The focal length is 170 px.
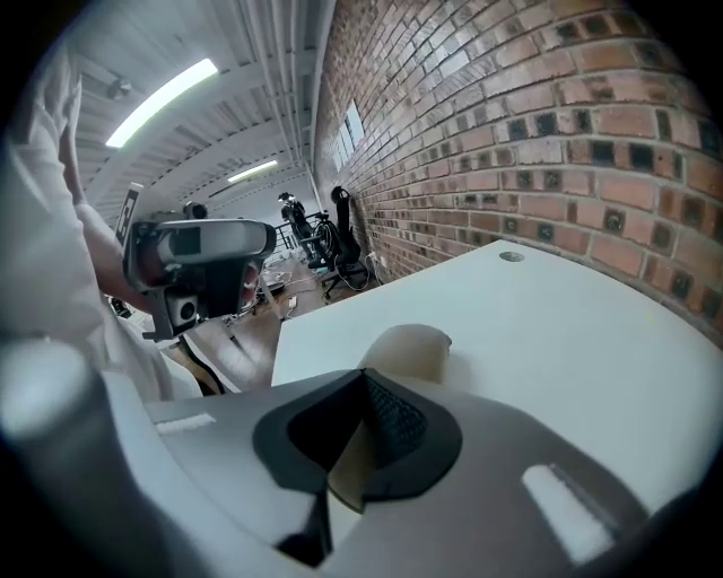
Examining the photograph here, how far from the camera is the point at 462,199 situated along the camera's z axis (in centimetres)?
48.1

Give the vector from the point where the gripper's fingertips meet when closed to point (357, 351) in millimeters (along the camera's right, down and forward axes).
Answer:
(-2, 34, 113)

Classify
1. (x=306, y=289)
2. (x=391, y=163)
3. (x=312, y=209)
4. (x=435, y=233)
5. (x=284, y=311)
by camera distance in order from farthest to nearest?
(x=312, y=209)
(x=306, y=289)
(x=284, y=311)
(x=391, y=163)
(x=435, y=233)

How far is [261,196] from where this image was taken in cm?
337.2

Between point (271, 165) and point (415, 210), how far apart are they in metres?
3.987

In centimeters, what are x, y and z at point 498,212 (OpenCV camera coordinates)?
(37.3, -20.5, 37.9)

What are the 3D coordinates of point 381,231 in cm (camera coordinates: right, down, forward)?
(13.5, -43.0, 130.2)

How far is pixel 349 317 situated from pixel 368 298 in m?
0.058

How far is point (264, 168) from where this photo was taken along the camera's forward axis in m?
3.082

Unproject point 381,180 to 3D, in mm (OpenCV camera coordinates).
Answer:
(106, -657, 950)

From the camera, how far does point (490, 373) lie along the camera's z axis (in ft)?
0.469

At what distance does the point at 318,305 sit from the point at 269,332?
23.93 inches

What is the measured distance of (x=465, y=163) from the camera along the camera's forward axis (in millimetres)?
403

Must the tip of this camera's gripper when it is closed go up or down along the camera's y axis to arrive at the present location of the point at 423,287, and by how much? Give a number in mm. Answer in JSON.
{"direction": "up", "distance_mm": 52}

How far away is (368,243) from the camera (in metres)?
1.760

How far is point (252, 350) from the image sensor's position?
1464 millimetres

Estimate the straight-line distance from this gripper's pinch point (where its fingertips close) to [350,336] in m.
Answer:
0.141

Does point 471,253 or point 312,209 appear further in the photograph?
point 312,209

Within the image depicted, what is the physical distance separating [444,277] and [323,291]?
6.328 ft

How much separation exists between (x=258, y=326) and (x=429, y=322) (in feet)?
6.991

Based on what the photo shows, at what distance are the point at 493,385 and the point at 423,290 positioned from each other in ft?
0.636

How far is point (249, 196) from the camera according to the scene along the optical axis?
329.7 centimetres

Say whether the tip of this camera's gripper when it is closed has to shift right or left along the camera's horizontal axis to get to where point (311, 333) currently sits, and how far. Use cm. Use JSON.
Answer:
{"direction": "left", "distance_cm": 8.1}

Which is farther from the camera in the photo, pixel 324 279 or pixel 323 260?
pixel 324 279

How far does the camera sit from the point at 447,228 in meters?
0.606

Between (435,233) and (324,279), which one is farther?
(324,279)

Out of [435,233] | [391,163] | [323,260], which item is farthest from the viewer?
[323,260]
